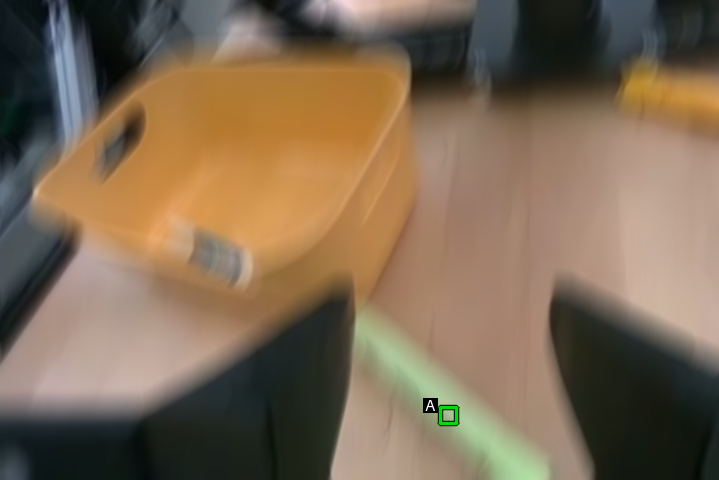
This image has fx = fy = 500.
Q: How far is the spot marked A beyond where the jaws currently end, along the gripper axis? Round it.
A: 8 centimeters
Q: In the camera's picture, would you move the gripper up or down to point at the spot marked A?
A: down
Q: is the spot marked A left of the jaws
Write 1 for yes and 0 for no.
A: 0
